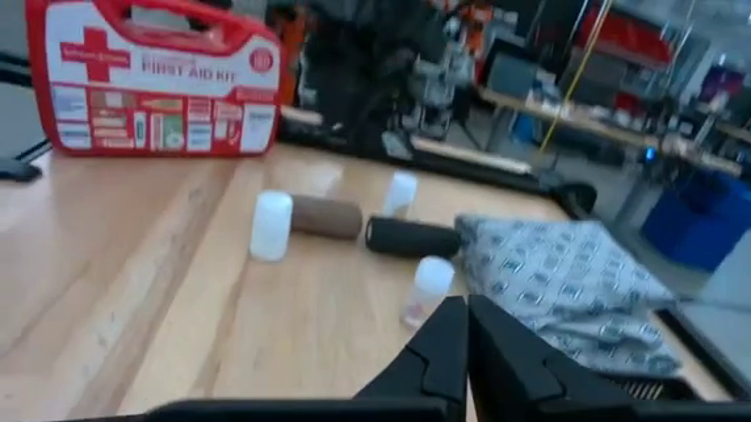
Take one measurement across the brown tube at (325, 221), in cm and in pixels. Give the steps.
Real size: about 4.1 cm
Edge pixels: (323, 235), (329, 199)
Size in the image = sqrt((329 - 323)^2 + (235 - 199)^2) = 36 px
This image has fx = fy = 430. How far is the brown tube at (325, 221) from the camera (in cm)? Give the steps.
Distance = focal length * real size / size in the image = 430 * 4.1 / 36 = 49.0 cm
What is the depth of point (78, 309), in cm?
30.1
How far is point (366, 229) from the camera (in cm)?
48.2
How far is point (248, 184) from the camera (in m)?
0.525
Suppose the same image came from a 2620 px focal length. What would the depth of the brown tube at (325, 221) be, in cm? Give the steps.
Distance = focal length * real size / size in the image = 2620 * 4.1 / 36 = 298.4 cm
